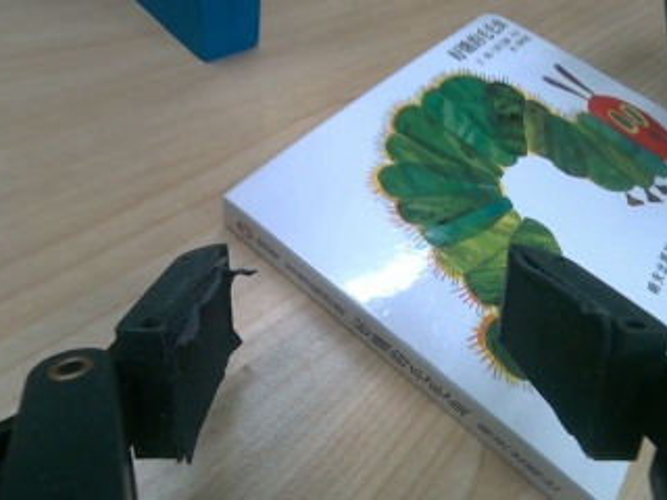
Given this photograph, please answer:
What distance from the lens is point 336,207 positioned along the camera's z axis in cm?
14.4

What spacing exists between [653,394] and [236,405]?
9.4cm

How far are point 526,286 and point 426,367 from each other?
0.047m

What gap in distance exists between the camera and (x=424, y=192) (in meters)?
0.153

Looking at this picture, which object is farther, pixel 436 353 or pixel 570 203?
pixel 570 203

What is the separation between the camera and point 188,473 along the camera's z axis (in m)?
0.111

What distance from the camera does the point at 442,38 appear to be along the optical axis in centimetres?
22.8

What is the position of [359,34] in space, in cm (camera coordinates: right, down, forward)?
(1.2, -10.4, 21.7)

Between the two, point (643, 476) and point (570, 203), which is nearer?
point (643, 476)

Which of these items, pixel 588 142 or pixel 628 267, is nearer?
pixel 628 267

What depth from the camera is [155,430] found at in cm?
6.9

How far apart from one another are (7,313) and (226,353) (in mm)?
76

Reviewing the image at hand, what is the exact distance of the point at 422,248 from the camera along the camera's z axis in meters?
0.141

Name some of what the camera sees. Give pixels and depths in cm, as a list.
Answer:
- book (459, 240): 14.5 cm

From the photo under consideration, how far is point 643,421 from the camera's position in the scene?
0.070 m

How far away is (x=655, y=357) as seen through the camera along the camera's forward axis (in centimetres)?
6.6

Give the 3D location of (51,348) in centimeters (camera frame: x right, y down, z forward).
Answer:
(-7.7, 2.7, 12.0)

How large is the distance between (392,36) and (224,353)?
18.8cm
